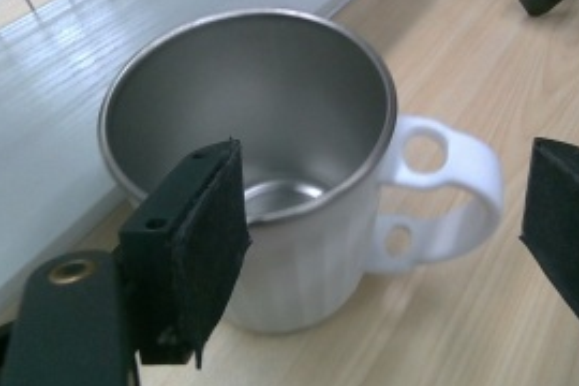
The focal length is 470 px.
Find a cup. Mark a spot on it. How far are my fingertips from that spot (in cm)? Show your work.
Where the fingertips would meet: pixel (380, 172), depth: about 11.4 cm
Cup: pixel (262, 78), depth: about 18.4 cm
Forward = object depth - fingertip depth = 18.4 - 11.4 = 7.0 cm
Right of the fingertips: about -4.1 cm
Down from the fingertips: about -3.3 cm
Distance = sqrt(forward^2 + right^2 + down^2) = sqrt(7.0^2 + (-4.1)^2 + (-3.3)^2) = 8.8 cm
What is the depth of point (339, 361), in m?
0.189
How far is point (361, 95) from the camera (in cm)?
16.5
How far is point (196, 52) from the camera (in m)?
0.169
